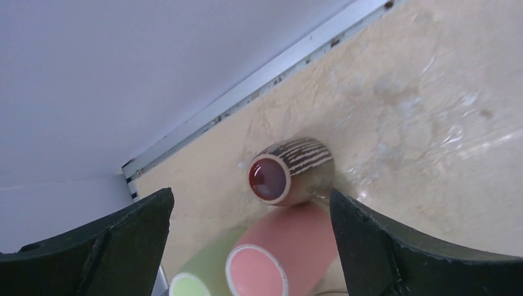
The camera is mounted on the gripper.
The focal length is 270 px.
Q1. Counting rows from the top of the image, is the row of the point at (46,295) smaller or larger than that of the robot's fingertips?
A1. Larger.

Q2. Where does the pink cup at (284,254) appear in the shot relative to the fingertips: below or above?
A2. Below.

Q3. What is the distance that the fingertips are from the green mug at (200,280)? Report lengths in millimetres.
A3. Approx. 139 millimetres.

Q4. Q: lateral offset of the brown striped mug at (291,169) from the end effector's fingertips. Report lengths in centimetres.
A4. Right by 2.9 centimetres.

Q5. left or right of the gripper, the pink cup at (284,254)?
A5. Right.

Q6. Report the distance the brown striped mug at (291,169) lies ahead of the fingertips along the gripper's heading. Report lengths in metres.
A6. Approx. 0.048 metres.

